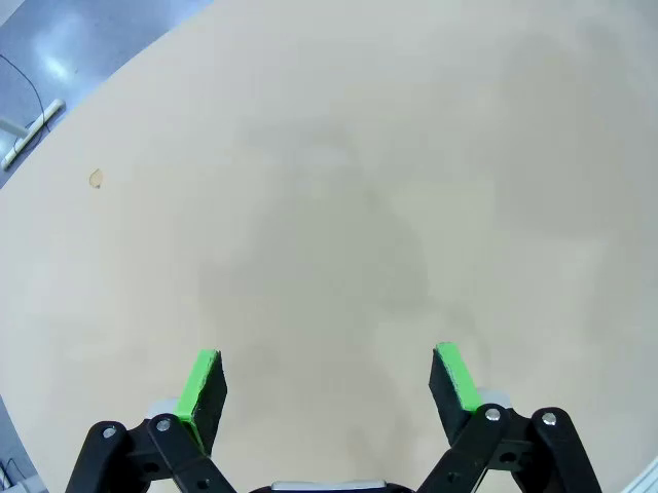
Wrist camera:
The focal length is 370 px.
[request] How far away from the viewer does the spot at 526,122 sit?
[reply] Around 9.9 in.
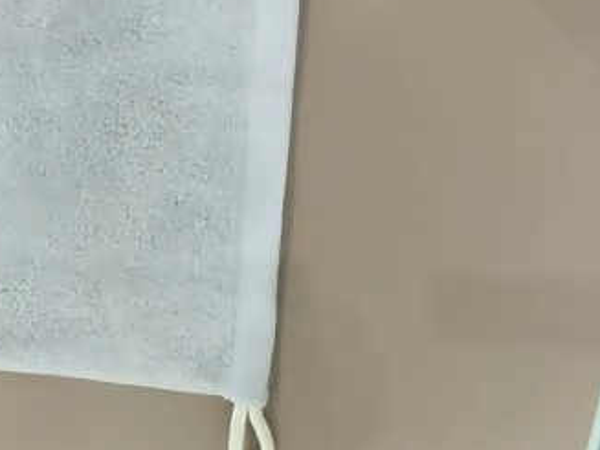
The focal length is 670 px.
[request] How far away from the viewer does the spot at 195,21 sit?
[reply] Around 9.9 in.
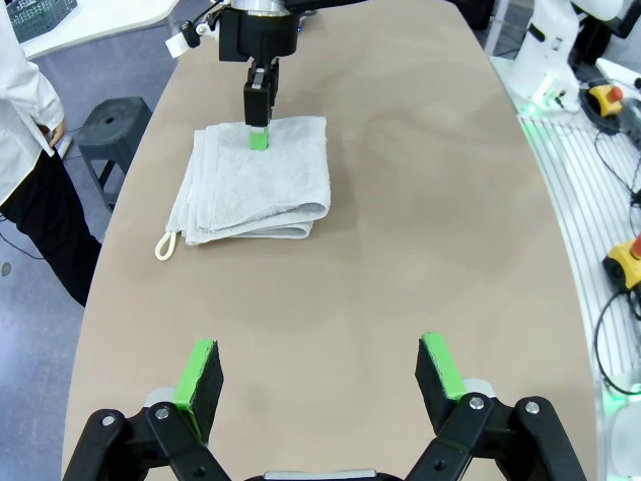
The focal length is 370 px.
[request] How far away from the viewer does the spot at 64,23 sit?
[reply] Around 32.3 in.
